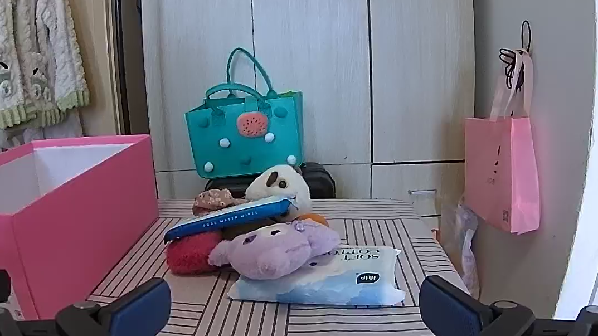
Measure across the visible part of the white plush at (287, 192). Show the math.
Actual span ≈ 7.0 cm
Edges: (257, 176), (311, 206)
Apparent span = sqrt((311 - 257)^2 + (206 - 176)^2) = 62 px
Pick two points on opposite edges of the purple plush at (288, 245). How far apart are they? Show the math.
Actual span ≈ 9.8 cm
Edges: (231, 266), (334, 230)
Apparent span = sqrt((334 - 231)^2 + (266 - 230)^2) = 109 px
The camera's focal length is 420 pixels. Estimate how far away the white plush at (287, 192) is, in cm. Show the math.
Distance from the camera = focal length * actual span / apparent span = 420 * 7.0 / 62 = 47.4 cm
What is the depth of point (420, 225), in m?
0.497
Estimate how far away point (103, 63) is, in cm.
131.0
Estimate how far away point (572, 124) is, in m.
0.688
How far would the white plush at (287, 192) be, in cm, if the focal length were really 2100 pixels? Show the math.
Distance from the camera = focal length * actual span / apparent span = 2100 * 7.0 / 62 = 237.1 cm
